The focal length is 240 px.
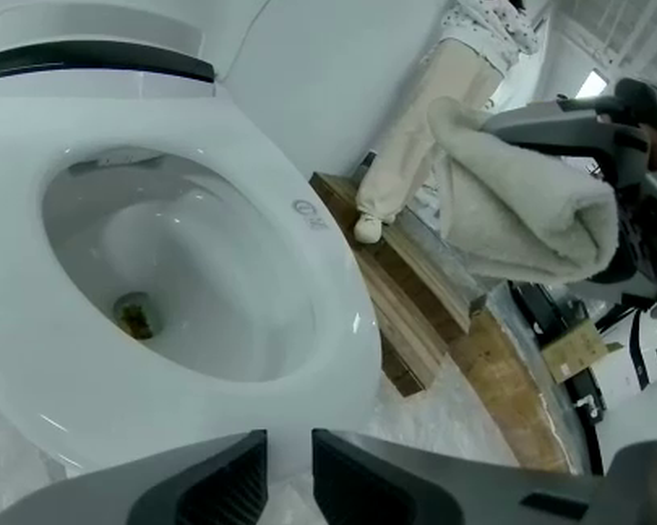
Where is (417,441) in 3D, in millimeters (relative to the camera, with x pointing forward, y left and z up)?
(678, -327, -583)

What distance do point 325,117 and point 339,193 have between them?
348mm

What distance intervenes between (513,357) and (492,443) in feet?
1.47

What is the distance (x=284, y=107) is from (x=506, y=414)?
171.7 cm

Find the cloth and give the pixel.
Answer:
(521, 211)

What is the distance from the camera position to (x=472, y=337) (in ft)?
3.59

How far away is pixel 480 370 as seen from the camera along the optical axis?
1085 mm

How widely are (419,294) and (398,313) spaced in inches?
7.08

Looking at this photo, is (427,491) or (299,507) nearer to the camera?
(427,491)

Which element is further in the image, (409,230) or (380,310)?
(409,230)

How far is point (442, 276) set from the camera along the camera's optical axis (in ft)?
3.96

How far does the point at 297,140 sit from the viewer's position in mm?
986

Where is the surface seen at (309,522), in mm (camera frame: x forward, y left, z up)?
(347, 18, -558)

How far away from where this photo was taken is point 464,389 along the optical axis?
1059mm

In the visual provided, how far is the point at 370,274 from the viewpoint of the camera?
1008 mm

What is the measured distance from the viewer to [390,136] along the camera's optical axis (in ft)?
3.21

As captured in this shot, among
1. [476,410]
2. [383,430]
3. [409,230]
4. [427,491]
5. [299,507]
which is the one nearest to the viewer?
[427,491]

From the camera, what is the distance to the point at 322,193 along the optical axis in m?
1.23
